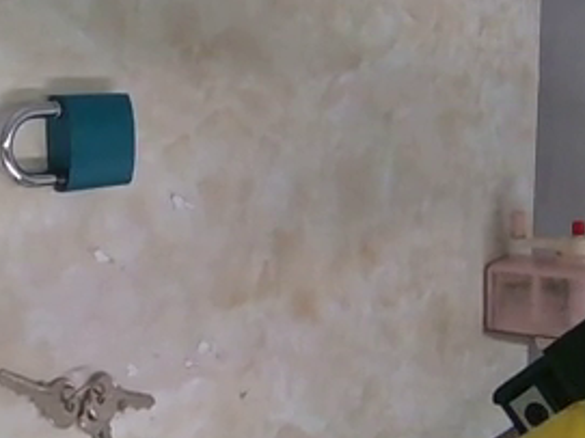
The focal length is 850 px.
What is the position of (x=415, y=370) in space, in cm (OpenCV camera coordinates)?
(8.1, 10.2, 58.9)

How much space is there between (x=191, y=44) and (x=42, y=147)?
0.324 feet

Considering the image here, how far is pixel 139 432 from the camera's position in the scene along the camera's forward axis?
0.37m

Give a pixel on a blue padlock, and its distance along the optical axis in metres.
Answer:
(83, 141), 0.317 metres

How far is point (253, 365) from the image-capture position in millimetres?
440

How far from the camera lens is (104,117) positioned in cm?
32.6

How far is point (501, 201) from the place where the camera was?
689 mm

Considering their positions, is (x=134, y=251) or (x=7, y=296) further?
(x=134, y=251)

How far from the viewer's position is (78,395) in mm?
338

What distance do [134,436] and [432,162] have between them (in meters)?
0.30

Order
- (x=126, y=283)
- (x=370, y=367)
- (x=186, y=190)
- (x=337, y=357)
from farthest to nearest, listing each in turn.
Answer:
(x=370, y=367)
(x=337, y=357)
(x=186, y=190)
(x=126, y=283)

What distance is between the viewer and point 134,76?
358 mm

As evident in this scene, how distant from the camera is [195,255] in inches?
15.64

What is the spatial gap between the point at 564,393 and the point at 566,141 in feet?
2.03

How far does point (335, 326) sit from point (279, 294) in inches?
2.42

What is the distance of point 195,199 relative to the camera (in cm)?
39.5

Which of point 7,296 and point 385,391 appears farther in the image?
point 385,391

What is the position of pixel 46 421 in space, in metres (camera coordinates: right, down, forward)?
(-0.098, 0.081, 0.330)
